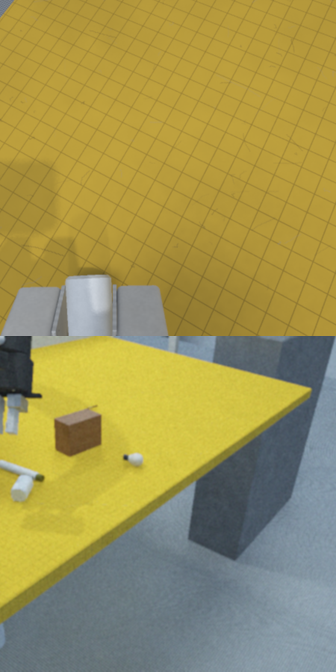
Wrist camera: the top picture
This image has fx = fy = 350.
**Question:** For alignment with the plug, what lateral step should the arm take? No need to be exact.
**Answer:** Left: 7 mm.

**Question:** Determine the axial distance between the fingertips and the plug. No need to be exact.
**Answer:** 70 mm.

